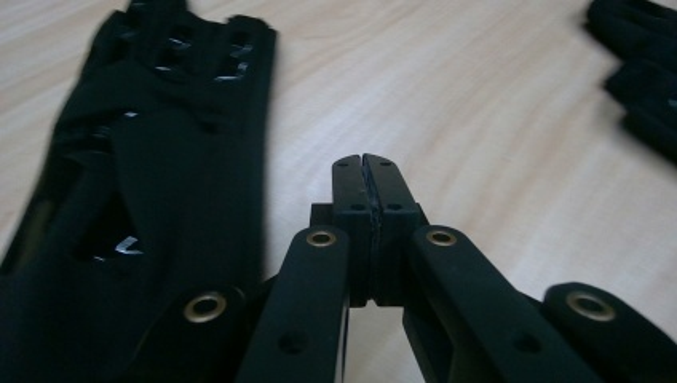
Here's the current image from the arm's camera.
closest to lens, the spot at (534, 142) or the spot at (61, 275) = The spot at (61, 275).
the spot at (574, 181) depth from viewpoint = 15.6 cm.
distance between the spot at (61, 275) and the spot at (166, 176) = 4.8 cm.
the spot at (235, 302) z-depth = 6.0 cm.
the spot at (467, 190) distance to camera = 15.3 cm.
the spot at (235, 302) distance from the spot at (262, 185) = 9.3 cm.
